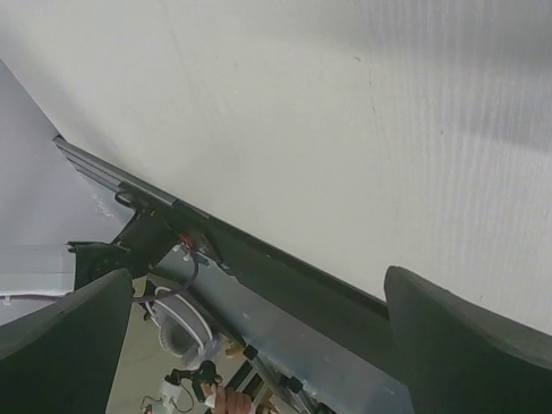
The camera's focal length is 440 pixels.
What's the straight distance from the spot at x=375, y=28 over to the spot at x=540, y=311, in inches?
6.9in.
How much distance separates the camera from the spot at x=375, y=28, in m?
0.179m.
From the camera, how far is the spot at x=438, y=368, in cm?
10.9cm.
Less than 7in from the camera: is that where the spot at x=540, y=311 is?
No.
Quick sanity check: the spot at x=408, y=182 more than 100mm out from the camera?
Yes.
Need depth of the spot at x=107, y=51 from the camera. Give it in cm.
35.7cm.
